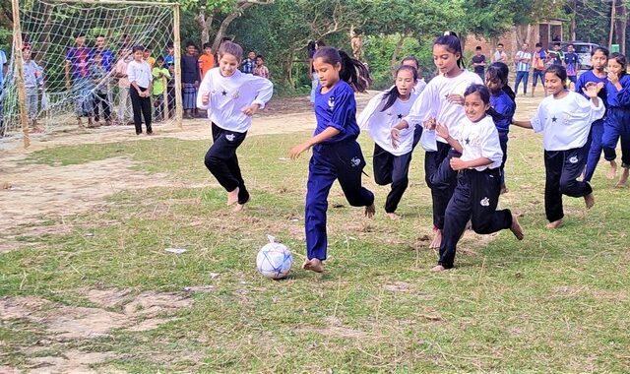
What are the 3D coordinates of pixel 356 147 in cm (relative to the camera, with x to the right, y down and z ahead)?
(28, -27, 573)

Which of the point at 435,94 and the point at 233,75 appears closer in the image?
the point at 435,94

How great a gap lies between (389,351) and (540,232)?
3153 mm

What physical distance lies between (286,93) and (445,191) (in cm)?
1887

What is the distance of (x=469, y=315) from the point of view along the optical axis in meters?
4.57

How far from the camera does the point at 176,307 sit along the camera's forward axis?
4762mm

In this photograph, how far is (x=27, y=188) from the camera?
899cm

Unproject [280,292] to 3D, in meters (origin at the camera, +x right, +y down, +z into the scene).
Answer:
(-0.21, 0.63, 5.04)

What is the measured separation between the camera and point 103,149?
12.5 m

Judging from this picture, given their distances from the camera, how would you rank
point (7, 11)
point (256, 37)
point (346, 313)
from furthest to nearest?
point (256, 37)
point (7, 11)
point (346, 313)

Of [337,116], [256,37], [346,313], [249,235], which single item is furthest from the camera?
[256,37]

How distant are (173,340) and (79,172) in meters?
6.40

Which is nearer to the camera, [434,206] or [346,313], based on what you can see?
[346,313]

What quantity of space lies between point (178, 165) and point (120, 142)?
3084 millimetres

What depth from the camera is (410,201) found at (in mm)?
8242

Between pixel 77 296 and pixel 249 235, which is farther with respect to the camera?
pixel 249 235

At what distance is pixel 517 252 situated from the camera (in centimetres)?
608

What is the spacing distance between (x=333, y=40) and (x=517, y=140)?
11.8 meters

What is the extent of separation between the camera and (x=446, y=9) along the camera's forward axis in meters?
25.2

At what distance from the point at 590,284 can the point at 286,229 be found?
2.60 m

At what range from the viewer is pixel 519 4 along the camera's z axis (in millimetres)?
30484

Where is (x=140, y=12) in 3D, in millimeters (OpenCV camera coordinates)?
(-3600, -3600, 17344)

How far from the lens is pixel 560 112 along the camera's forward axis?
6949 millimetres
